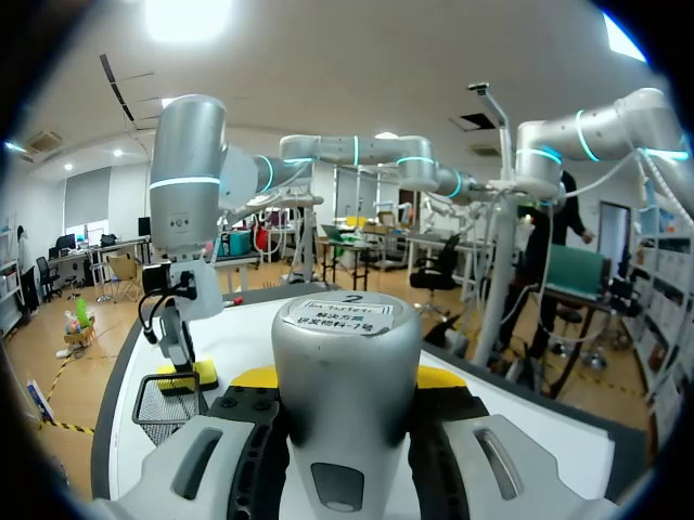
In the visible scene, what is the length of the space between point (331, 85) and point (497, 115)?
2.223 metres

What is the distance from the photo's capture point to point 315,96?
2344mm

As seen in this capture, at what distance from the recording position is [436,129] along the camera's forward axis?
306.9 centimetres

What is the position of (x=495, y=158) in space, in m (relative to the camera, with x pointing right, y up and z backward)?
(2.907, 2.246, -3.653)

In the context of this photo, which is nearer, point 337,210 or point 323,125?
point 323,125

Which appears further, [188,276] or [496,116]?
[496,116]

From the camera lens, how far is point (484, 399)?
0.281m

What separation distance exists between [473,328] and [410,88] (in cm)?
278.3

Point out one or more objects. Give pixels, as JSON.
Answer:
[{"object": "probe", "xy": [345, 341]}]

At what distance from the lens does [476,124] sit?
100.58 inches

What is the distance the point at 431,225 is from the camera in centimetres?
351.3

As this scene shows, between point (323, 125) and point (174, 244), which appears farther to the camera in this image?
point (323, 125)

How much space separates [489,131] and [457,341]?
10.973 feet

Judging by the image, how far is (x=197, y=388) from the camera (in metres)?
0.171

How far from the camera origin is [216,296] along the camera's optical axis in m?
0.262

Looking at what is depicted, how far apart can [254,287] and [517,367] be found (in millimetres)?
3088

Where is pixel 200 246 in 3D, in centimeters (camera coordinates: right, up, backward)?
(-18.5, 2.6, -23.3)

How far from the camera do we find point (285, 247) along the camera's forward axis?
4438 millimetres
